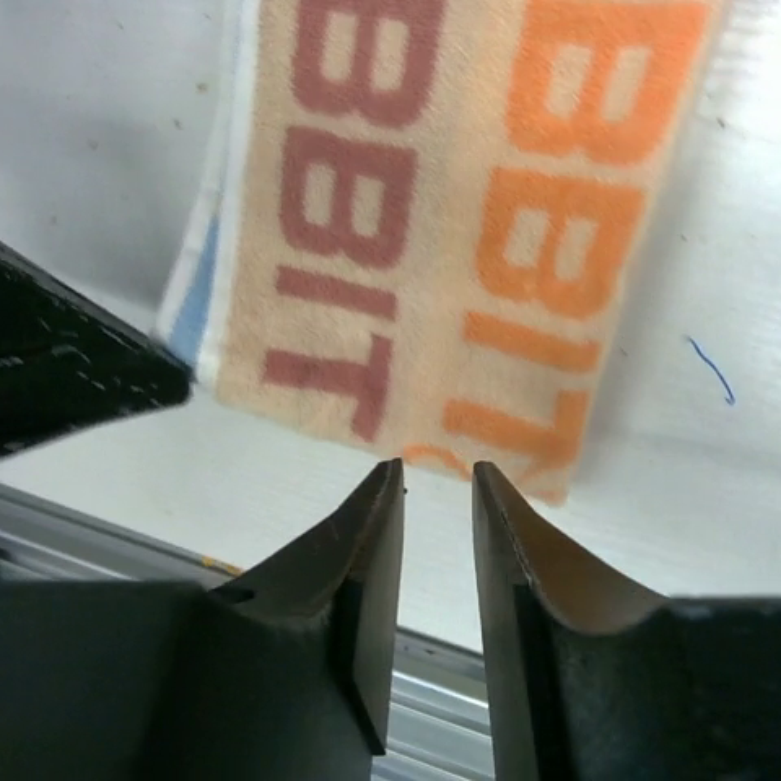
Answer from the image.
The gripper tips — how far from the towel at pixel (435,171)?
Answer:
0.08 m
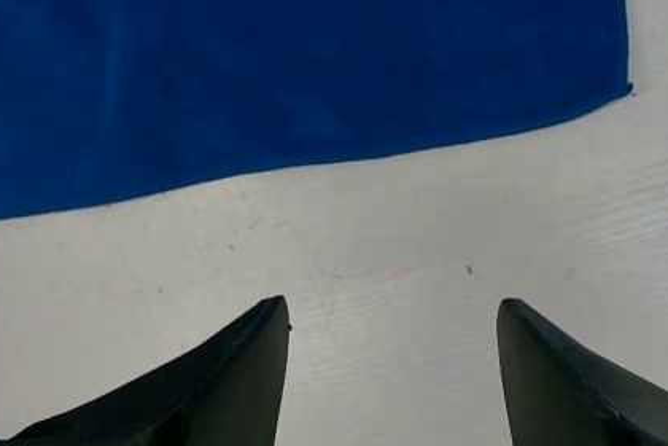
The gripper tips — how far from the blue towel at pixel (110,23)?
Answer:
0.22 m
